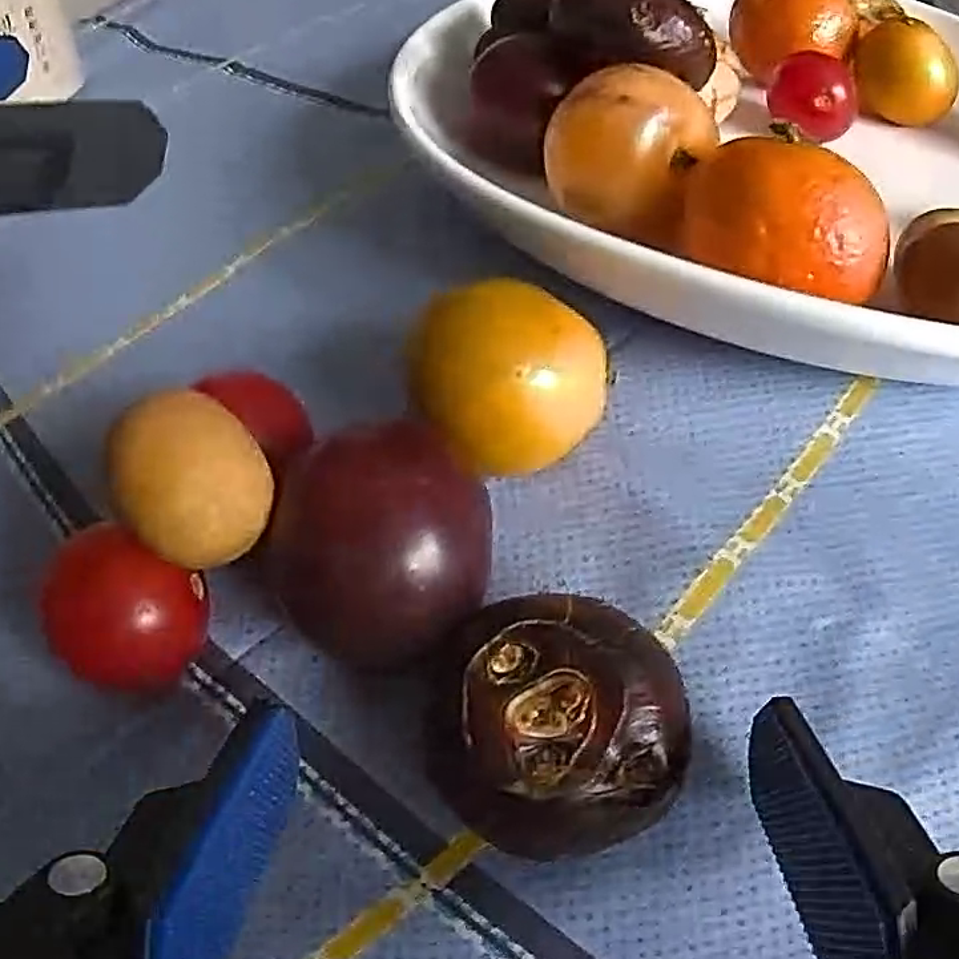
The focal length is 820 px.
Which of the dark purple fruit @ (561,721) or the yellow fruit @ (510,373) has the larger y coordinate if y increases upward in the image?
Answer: the yellow fruit
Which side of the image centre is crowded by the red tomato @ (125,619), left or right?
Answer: left
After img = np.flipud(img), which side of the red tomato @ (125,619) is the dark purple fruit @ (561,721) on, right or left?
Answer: right
